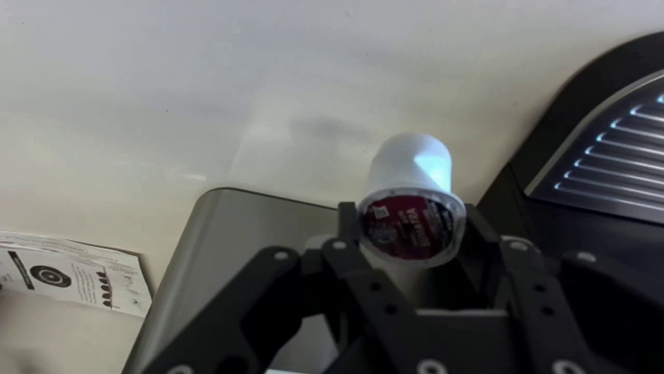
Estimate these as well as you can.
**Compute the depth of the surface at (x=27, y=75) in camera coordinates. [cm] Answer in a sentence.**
In camera coordinates, the surface at (x=27, y=75) has a depth of 27.0 centimeters.

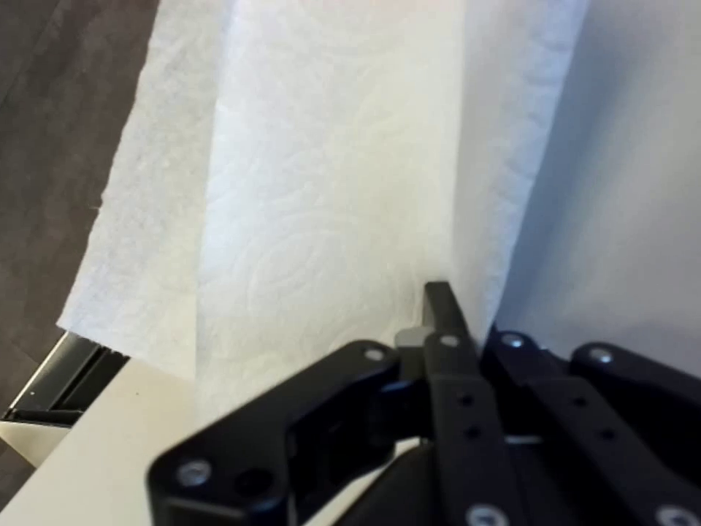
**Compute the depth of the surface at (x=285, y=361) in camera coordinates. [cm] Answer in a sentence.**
In camera coordinates, the surface at (x=285, y=361) has a depth of 18.4 centimeters.

